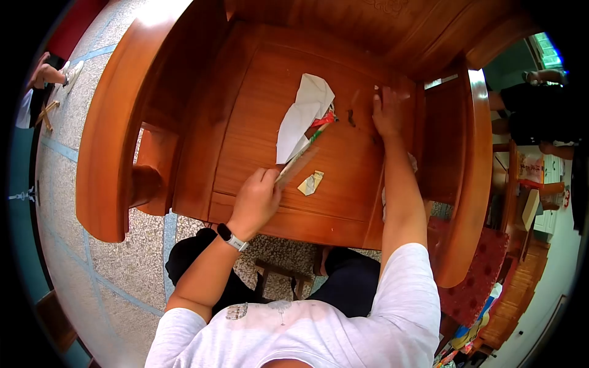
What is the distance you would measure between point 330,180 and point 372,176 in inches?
4.47

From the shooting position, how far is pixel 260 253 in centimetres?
80.7

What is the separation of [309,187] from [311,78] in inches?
9.94

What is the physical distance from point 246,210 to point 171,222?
65.0 centimetres

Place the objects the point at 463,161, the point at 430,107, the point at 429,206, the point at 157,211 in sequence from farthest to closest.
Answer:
the point at 429,206, the point at 430,107, the point at 157,211, the point at 463,161

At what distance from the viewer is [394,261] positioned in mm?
239

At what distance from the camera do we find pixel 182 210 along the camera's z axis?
0.371 metres

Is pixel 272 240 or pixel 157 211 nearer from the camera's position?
pixel 157 211

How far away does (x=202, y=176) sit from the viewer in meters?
0.378

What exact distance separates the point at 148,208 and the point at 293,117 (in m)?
0.389

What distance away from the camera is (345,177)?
1.413 ft

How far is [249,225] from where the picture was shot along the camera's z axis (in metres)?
0.319

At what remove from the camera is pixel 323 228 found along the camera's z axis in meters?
0.434

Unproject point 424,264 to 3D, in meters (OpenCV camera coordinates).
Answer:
(0.180, 0.111, 0.210)

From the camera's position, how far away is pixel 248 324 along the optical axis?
0.213m

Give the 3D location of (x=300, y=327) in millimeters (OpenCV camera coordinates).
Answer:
(3, 190, 203)

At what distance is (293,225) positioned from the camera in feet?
1.392

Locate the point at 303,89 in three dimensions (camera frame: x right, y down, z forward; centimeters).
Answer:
(1.1, -21.8, 38.5)

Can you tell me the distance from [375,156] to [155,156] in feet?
1.705

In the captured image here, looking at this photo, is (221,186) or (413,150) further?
(413,150)

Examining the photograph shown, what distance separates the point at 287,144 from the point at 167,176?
10.72 inches

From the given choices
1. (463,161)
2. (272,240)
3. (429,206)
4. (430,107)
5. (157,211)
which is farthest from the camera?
(272,240)
